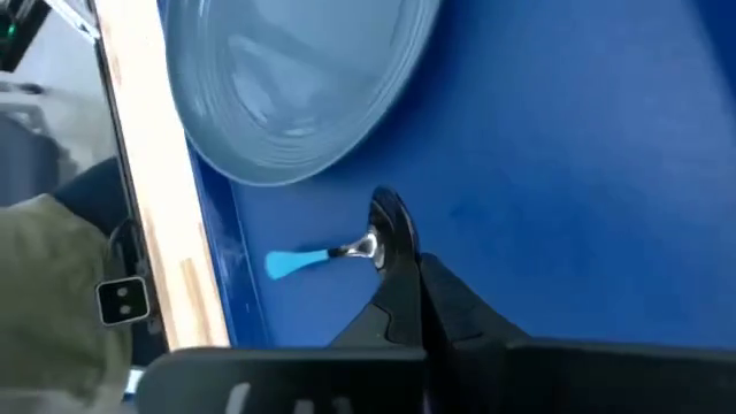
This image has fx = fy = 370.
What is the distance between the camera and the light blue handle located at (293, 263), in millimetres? Roughly 284 millimetres
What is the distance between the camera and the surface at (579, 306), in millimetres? Roughly 187 millimetres
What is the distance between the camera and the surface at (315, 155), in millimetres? Roughly 234 millimetres
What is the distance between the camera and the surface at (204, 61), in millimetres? Roughly 328 millimetres
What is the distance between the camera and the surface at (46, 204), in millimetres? Roughly 471 millimetres
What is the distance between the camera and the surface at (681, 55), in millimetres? Roughly 164 millimetres
